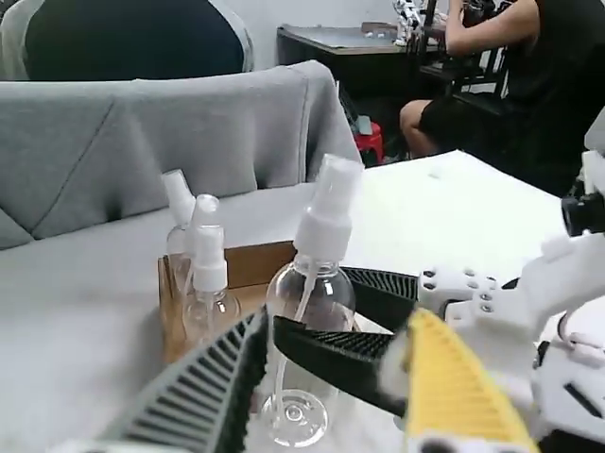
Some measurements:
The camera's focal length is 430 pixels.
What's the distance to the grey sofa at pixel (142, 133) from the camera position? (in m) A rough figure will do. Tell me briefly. Looking through the camera, the grey sofa at pixel (142, 133) is about 0.52 m away.
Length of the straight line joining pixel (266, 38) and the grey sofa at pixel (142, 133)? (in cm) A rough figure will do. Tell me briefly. As the crow flies, pixel (266, 38) to the grey sofa at pixel (142, 133) is 179 cm.
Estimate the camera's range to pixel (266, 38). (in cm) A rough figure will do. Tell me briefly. From the viewpoint of this photo, pixel (266, 38) is 211 cm away.
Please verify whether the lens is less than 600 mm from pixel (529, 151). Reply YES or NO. NO
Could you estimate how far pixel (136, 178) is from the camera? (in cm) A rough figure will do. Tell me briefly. From the lens, pixel (136, 178) is about 55 cm away.
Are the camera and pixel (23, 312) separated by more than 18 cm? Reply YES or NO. YES
